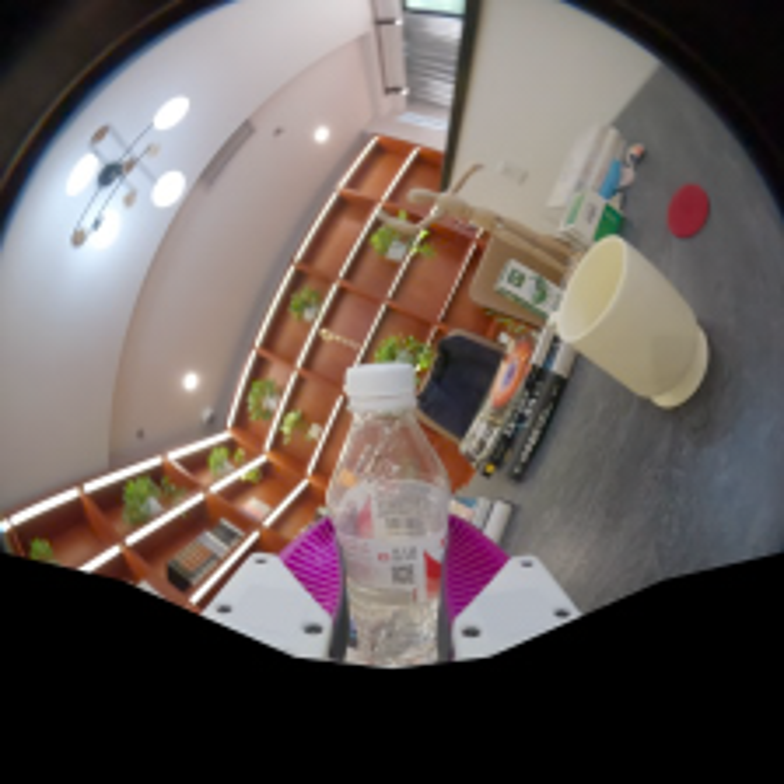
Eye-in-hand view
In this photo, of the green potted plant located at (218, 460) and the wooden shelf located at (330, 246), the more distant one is the wooden shelf.
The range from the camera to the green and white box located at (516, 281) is 17 inches.
